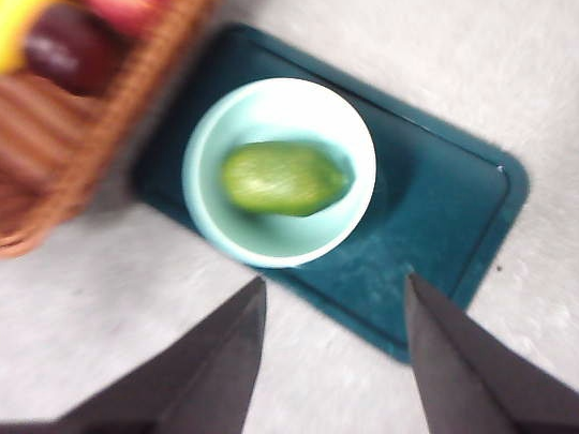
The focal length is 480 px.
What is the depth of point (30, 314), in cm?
37.2
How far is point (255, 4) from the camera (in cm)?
39.5
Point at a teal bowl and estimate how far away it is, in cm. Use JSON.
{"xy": [271, 109], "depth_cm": 33.3}
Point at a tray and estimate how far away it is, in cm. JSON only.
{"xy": [449, 193], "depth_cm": 34.2}
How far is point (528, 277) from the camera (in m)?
0.33
